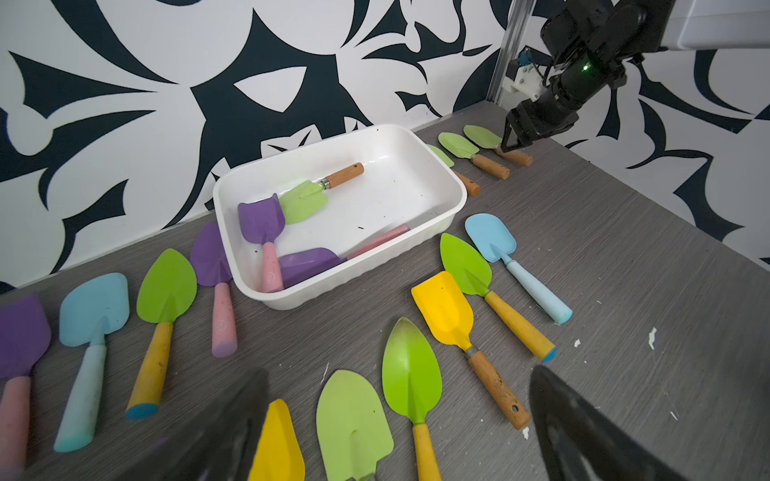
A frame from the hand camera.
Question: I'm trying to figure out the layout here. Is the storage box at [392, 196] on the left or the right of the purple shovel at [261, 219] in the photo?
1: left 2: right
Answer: 2: right

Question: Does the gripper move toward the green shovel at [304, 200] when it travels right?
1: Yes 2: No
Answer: 2: No

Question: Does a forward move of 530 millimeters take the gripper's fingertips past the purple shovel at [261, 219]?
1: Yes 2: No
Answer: 1: Yes

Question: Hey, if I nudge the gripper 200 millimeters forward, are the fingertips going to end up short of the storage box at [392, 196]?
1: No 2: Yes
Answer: 2: Yes

